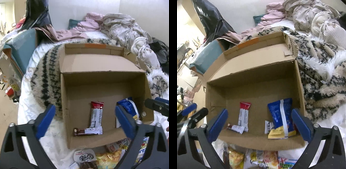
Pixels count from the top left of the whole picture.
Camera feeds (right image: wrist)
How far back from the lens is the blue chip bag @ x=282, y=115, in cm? Maybe 18.1 centimetres.
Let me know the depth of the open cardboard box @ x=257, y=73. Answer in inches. The depth is 7.7 inches.
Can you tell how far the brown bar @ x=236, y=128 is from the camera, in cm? Depth: 23.5 centimetres.
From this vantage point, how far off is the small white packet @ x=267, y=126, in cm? It's roughly 21.6 centimetres from the lens.
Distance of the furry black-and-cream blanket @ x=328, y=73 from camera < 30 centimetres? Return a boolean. true
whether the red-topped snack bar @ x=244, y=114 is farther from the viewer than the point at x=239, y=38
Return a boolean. false
